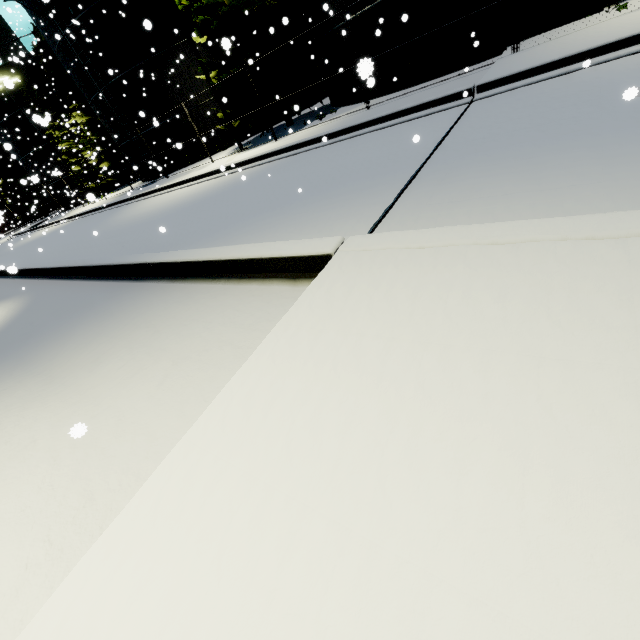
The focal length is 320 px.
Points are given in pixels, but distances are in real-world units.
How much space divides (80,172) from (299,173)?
112ft

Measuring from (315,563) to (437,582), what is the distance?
525 millimetres

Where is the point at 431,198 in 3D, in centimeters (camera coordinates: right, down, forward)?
(160, -174, 459)

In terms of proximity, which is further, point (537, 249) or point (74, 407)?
point (74, 407)

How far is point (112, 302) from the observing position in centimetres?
691

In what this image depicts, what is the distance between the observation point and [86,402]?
4000 mm

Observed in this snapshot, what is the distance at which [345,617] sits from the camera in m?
1.28

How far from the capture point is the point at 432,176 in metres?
5.23

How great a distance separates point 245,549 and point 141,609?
1.87ft

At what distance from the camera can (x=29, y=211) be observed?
131 feet

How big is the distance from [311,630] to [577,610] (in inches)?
38.1

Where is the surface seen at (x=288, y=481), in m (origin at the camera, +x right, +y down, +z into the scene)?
(-0.18, 0.92, 1.81)

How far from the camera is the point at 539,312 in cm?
207

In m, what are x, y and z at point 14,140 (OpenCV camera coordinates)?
(-31.53, -18.53, 33.03)

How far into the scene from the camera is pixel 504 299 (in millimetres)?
2258

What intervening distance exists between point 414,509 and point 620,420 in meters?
1.02

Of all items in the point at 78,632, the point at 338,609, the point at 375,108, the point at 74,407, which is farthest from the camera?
the point at 375,108

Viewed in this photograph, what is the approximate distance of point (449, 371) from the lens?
6.46ft

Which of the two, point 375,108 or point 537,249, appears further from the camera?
point 375,108

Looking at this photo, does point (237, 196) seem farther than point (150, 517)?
Yes

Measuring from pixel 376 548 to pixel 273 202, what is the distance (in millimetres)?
7385

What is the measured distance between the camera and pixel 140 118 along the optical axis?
72.5 feet

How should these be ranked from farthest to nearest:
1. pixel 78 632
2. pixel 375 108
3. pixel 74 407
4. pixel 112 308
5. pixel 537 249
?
pixel 375 108 > pixel 112 308 > pixel 74 407 > pixel 537 249 > pixel 78 632
